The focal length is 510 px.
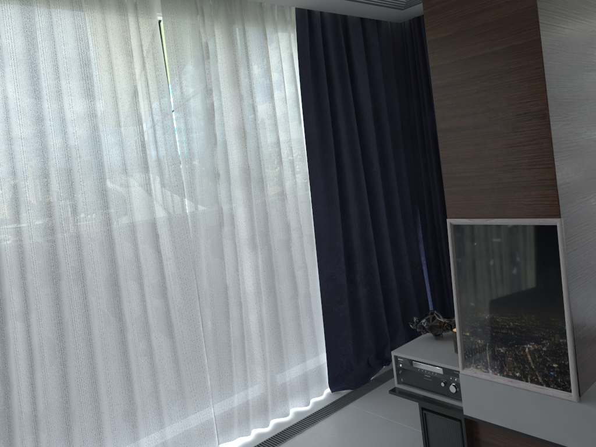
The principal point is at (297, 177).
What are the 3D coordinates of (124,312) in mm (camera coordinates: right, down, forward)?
(-847, 662, 2516)

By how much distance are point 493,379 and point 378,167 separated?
1.86 metres

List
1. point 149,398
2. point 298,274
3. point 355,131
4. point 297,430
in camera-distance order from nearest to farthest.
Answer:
point 149,398 < point 297,430 < point 298,274 < point 355,131

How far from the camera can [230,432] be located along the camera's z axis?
2.89 meters

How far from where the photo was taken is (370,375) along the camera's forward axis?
11.7 ft

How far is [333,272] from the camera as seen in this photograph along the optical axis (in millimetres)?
3477

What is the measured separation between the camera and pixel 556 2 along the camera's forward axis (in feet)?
6.84

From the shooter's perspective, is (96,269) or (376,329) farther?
(376,329)

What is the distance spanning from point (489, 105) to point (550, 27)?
1.22 ft

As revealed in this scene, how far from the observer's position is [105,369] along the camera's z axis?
8.19 feet

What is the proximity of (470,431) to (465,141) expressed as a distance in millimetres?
1329

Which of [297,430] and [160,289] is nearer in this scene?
[160,289]

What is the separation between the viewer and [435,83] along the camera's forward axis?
232 cm

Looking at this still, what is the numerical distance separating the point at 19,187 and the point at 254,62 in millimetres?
1539

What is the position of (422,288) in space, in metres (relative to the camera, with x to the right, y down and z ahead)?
(0.99, 0.89, 4.11)

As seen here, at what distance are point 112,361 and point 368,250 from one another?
1883 millimetres

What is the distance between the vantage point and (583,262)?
210cm

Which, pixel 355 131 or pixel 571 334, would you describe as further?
pixel 355 131

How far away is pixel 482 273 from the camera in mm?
2228

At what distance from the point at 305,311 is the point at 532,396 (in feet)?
5.10

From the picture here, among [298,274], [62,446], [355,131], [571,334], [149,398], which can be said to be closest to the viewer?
[571,334]

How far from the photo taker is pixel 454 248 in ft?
7.62

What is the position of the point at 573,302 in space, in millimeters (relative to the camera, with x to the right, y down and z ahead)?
(1072, 488, 2003)
